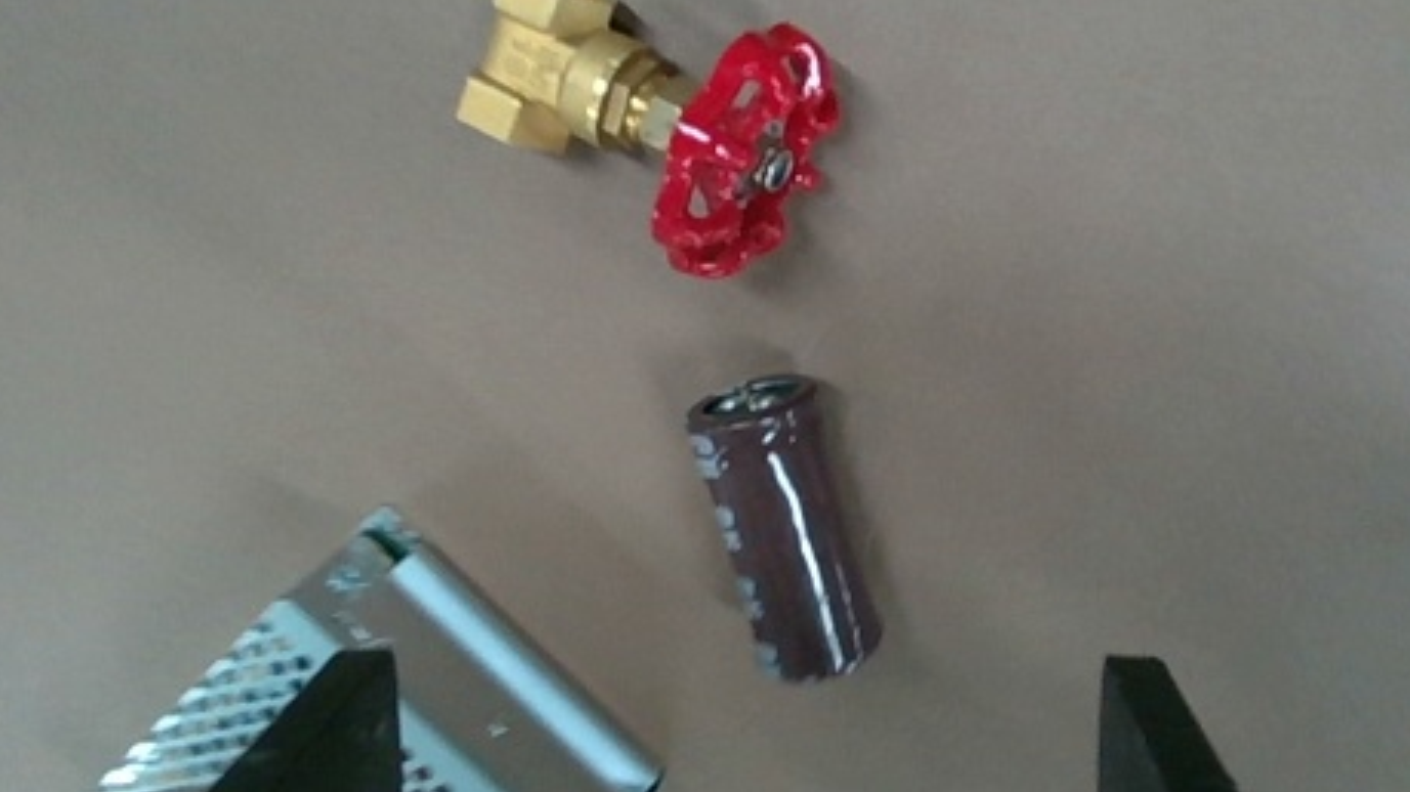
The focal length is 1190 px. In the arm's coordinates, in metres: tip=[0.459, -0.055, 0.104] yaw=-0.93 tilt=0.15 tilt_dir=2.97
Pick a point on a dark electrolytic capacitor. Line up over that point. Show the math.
Dark electrolytic capacitor: pixel (757, 434)
Where the gripper would land: (824, 478)
Error right in the picture ~ -0.013 m
Error up in the picture ~ 0.011 m
Picture right, in the arm's axes = (cos(yaw), sin(yaw)) = (cos(-0.93), sin(-0.93)) = (0.598, -0.802)
Picture up, in the arm's axes = (-sin(yaw), cos(yaw)) = (0.802, 0.598)
Move = error right * picture right + error up * picture up = -0.013 * (0.598, -0.802) + 0.011 * (0.802, 0.598) = (0.001, 0.017) m
New position = tip + move = (0.459, -0.055) + (0.001, 0.017) = (0.460, -0.038) m
Distance to move = sqrt(0.001**2 + 0.017**2) = 0.017 m
Lined up before the move (within 0.02 m)? 0.017 < 0.02, so yes
